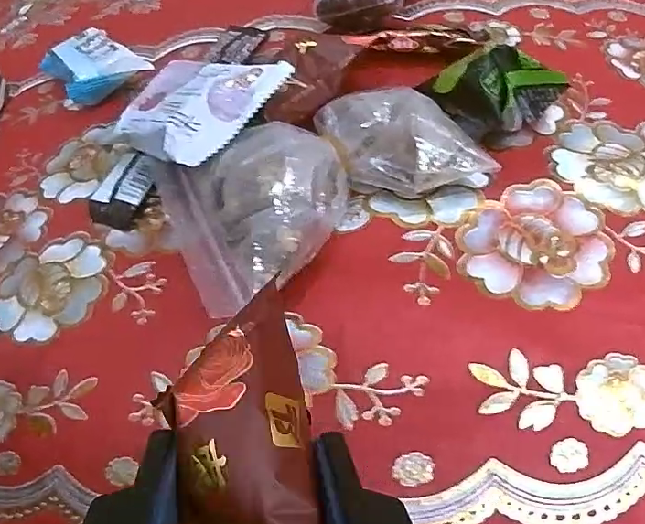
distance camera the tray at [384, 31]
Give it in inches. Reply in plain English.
The camera can't see the tray from here.

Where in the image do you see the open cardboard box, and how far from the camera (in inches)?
This image doesn't seem to have an open cardboard box in it.

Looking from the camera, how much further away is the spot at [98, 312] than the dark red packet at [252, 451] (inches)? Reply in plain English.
The depth of the spot at [98, 312] minus the depth of the dark red packet at [252, 451] comes out to 4.5 inches.

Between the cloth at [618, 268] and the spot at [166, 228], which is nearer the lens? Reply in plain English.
In the comparison between the spot at [166, 228] and the cloth at [618, 268], the closer to the camera is the cloth at [618, 268].

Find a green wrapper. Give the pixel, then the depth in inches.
[503, 85], 8.4 inches

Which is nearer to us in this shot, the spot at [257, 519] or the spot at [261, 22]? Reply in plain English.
In the depth comparison of the spot at [257, 519] and the spot at [261, 22], the closer one is the spot at [257, 519].

